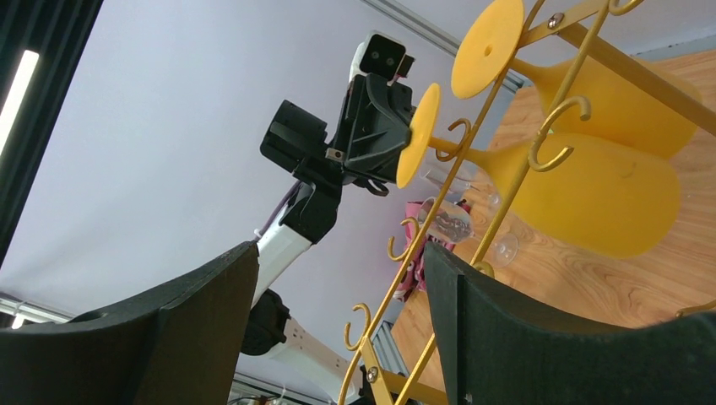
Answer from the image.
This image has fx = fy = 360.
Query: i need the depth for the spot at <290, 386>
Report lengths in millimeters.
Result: about 1001 mm
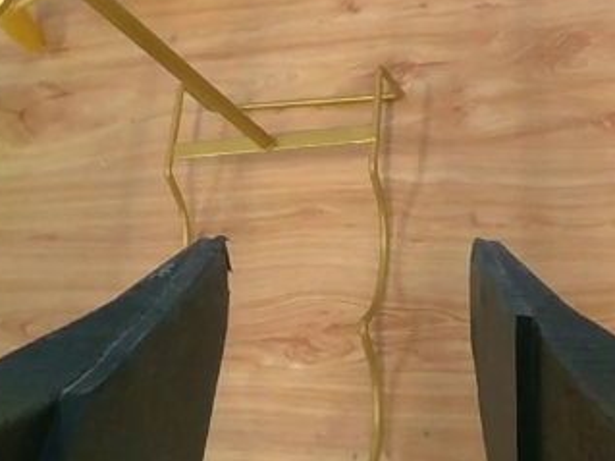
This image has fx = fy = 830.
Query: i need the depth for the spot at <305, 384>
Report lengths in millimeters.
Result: about 533 mm
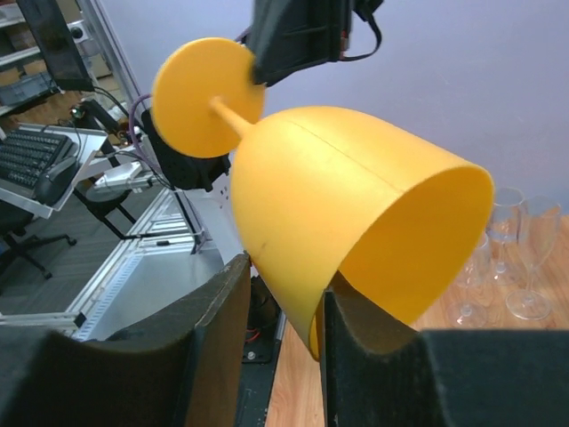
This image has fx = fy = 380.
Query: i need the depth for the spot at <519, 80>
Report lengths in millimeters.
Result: about 715 mm
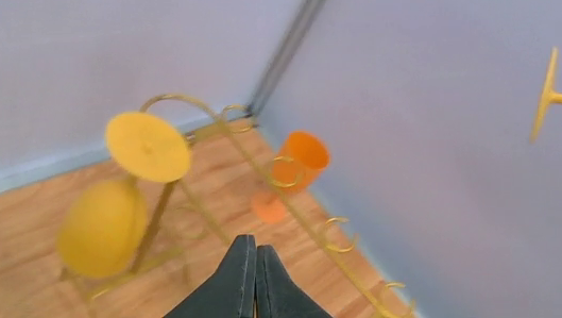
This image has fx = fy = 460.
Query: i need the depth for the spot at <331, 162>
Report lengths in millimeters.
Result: about 981 mm
